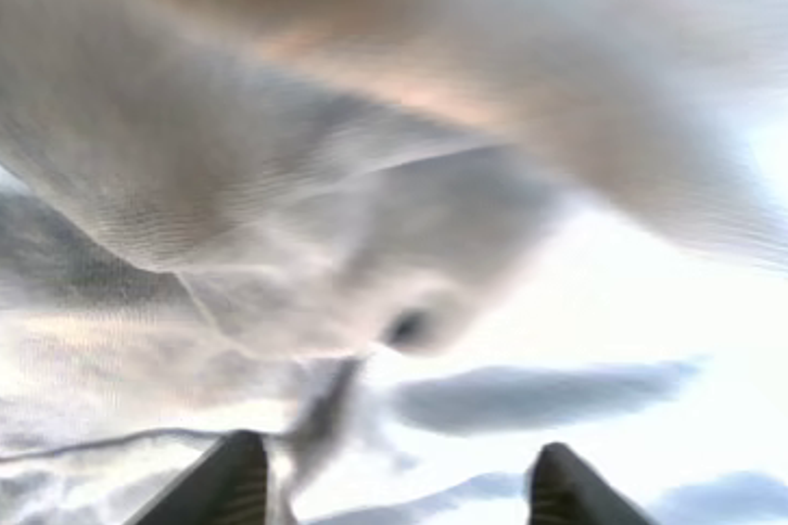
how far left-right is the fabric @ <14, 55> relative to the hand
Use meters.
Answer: Should be 0.053 meters left.
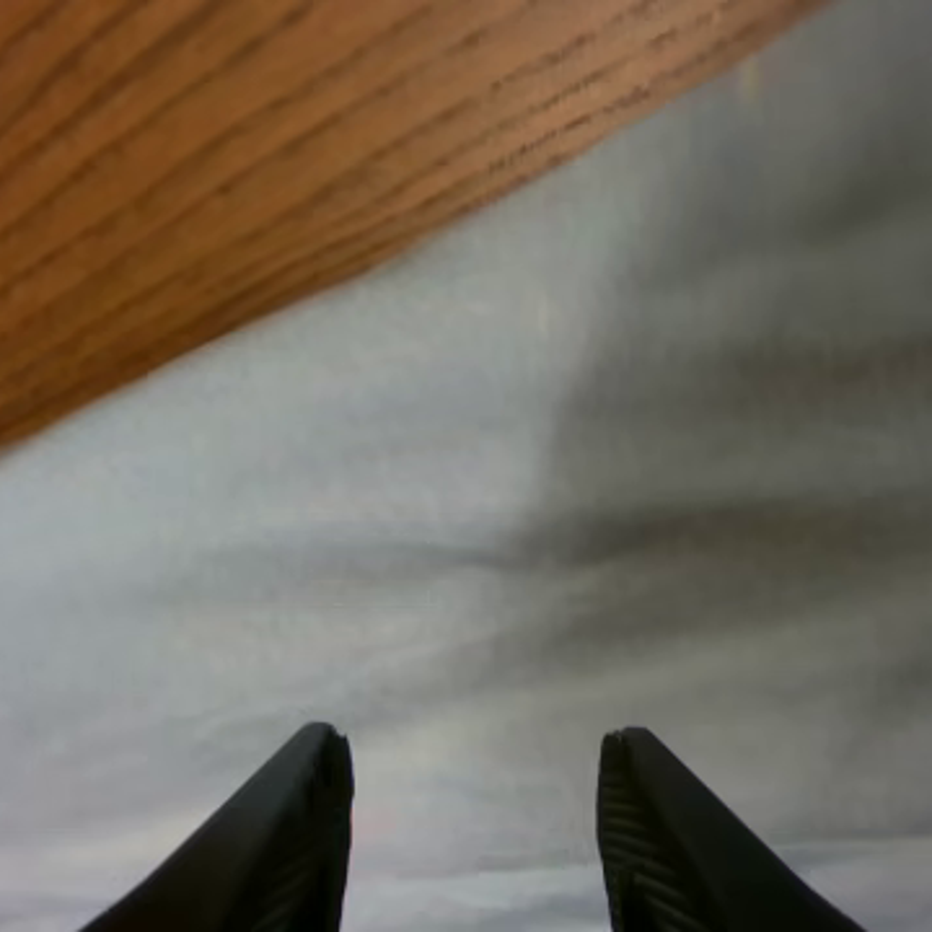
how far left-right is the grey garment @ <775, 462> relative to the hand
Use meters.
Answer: Should be 0.054 meters right.
